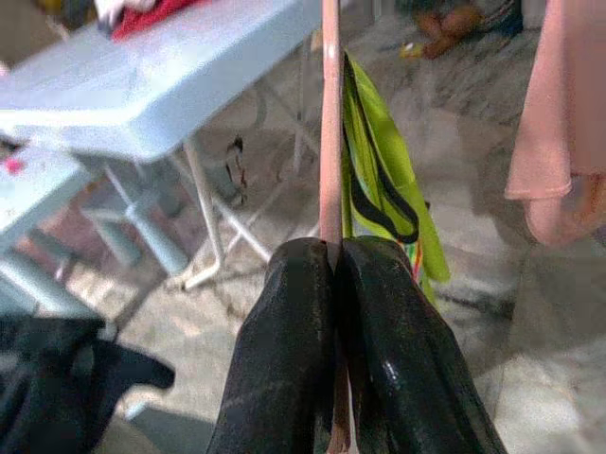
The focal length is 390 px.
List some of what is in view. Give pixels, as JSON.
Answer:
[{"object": "hanger rod", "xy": [329, 113]}]

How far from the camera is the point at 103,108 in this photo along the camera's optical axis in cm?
35.0

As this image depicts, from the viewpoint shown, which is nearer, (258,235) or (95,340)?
(95,340)

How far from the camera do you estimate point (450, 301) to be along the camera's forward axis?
0.948 meters

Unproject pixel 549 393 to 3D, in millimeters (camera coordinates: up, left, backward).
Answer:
(-338, -493, -759)

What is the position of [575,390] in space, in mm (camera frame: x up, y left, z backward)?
(-327, -539, -752)

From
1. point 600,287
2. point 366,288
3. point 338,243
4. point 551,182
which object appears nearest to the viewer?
point 366,288

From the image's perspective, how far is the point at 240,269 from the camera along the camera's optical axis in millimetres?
1268

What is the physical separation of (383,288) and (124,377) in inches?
13.94

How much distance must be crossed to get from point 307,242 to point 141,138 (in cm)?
30.1

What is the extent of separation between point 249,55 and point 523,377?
0.821 metres

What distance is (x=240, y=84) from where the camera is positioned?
380 millimetres

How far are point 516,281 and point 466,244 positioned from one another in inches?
6.40

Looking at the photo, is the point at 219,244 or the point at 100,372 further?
the point at 219,244

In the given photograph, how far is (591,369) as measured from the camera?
76.8cm

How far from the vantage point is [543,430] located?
721 mm

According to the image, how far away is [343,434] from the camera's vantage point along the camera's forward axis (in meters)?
0.079

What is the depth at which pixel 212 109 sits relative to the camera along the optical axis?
0.361 metres
